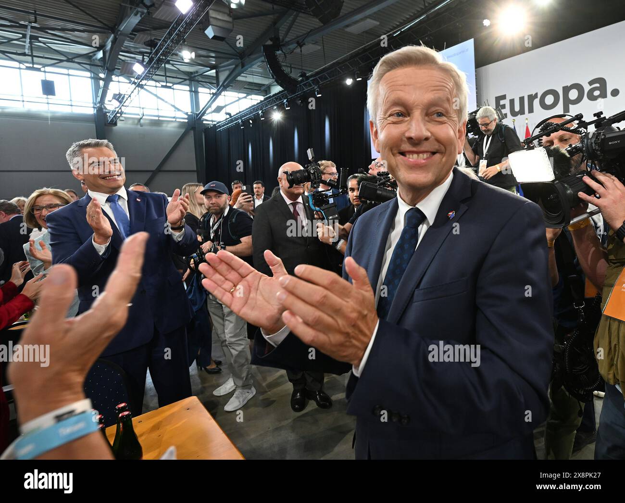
Identify the one closer to the camera: the dark blue tie with dots @ (x=400, y=259) or the professional video camera @ (x=315, y=182). The dark blue tie with dots
